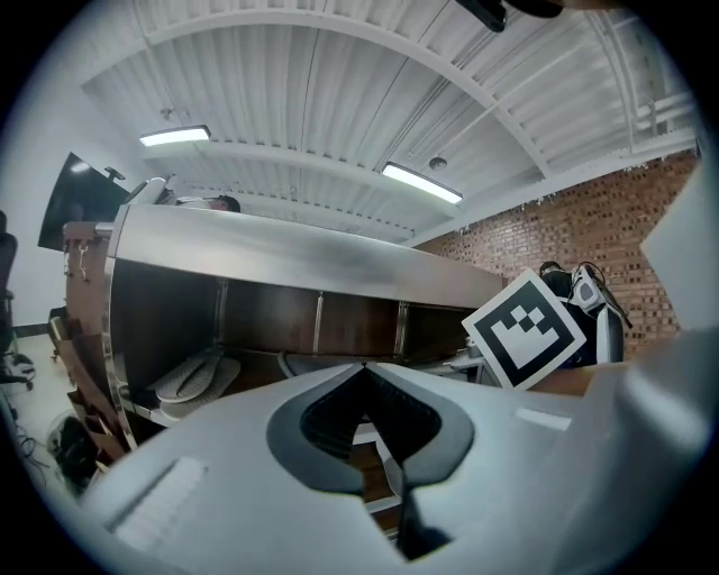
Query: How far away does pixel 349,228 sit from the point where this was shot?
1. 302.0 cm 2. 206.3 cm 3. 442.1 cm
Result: 3.
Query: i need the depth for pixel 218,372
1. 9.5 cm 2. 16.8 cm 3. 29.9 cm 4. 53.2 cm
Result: 3.
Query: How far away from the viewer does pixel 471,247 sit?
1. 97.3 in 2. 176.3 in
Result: 1.
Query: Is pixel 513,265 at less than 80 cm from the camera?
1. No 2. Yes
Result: 1.
